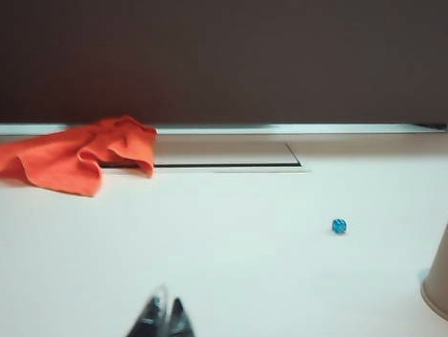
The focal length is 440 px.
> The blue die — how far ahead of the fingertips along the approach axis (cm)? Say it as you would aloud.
Thirty centimetres.
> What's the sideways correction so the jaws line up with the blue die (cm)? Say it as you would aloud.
Fifteen centimetres to the right.
